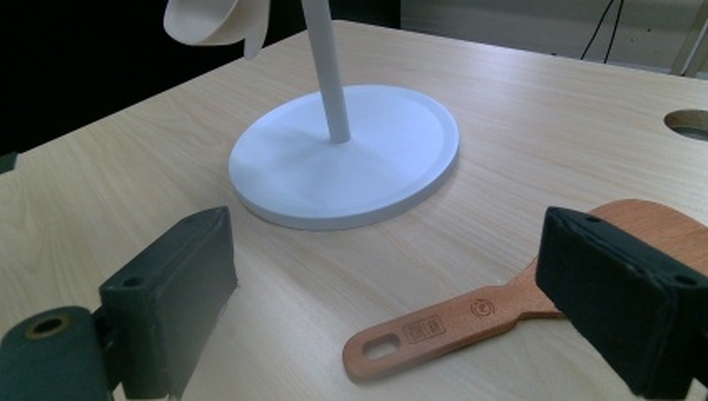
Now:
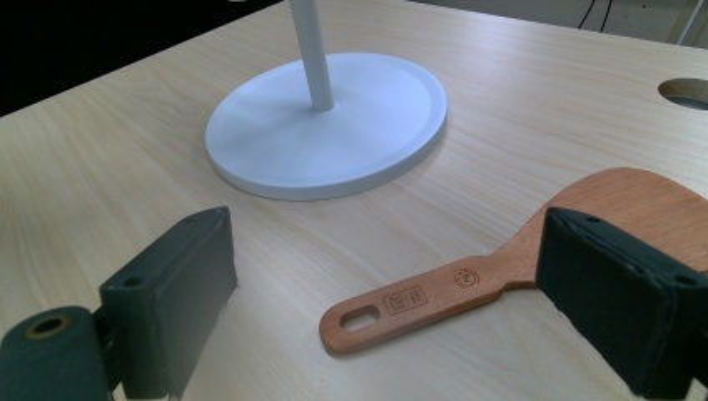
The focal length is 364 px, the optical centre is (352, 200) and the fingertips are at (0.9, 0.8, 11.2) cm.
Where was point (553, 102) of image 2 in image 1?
[562, 134]
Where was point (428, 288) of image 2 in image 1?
[446, 317]
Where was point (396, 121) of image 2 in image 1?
[411, 151]
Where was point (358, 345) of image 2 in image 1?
[380, 372]
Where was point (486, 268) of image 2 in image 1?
[501, 298]
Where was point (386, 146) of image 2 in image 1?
[402, 177]
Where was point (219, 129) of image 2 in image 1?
[242, 159]
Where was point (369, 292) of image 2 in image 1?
[390, 320]
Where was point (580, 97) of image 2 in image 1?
[588, 129]
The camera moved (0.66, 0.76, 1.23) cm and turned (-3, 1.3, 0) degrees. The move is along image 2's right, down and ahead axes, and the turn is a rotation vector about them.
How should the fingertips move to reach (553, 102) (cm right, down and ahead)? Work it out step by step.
Same point in image 1: (562, 134)
Lens distortion: small
Without the rotation = (562, 134) rotated by (3, -1.3, 0) degrees = (553, 115)
Shift in y = 115 - 102 = 13 px
Pixels from centre = 115 - 200 = -85 px
Depth = (focal length * move down - pixels from centre * move ahead) / shift = (364 * 0.76 - (-85) * 1.23) / 13 = (276.64 - (-104.55)) / 13 = 381.19 / 13 = 29.3 cm
Right of the camera ≈ 16.3 cm
Down from the camera ≈ -8.0 cm
Offset = (right, down, depth) - fingertips = (16.3, -8.0, 29.3) - (0.9, 0.8, 11.2) = (15.4, -8.8, 18.1) cm
Between the fingers? no
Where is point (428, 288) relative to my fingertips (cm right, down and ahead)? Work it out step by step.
Same point in image 1: (446, 317)
Lens distortion: small
Without the rotation = (446, 317) rotated by (3, -1.3, 0) degrees = (436, 296)
Shift in x = 436 - 428 = 8 px, too small to triangulate
Depth ≈ 18.0 cm
Right of the camera = (x - centre x) * depth / focal length = (428 - 352) * 18.0 / 364 = 3.8 cm
Down from the camera = (y - centre y) * depth / focal length = (288 - 200) * 18.0 / 364 = 4.4 cm
Offset = (right, down, depth) - fingertips = (3.8, 4.4, 18.0) - (0.9, 0.8, 11.2) = (2.9, 3.6, 6.8) cm
Between the fingers? no
